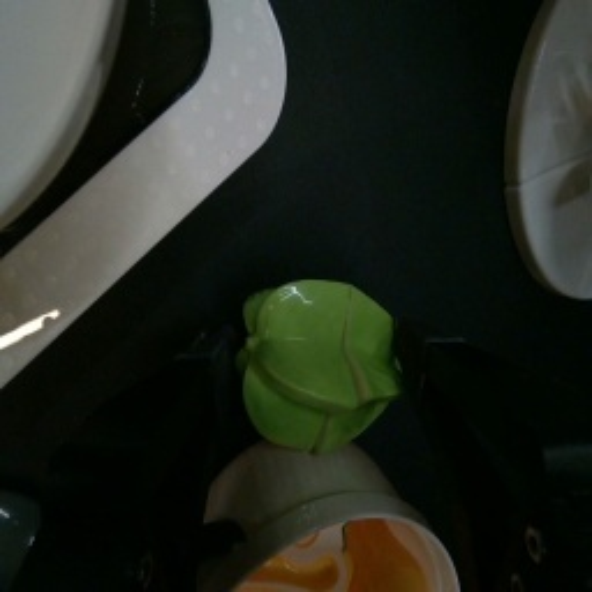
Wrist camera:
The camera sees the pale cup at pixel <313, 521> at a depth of 10.9 cm.
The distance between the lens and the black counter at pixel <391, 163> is 15.0 cm.
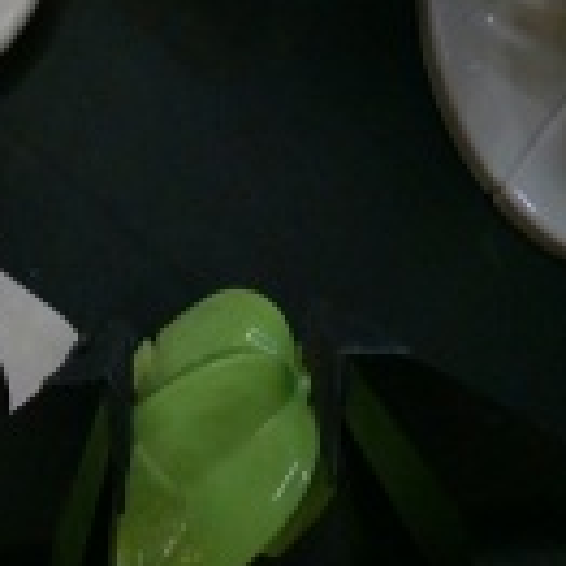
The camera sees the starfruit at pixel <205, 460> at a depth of 13.8 cm.
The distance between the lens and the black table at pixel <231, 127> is 20.7 cm.
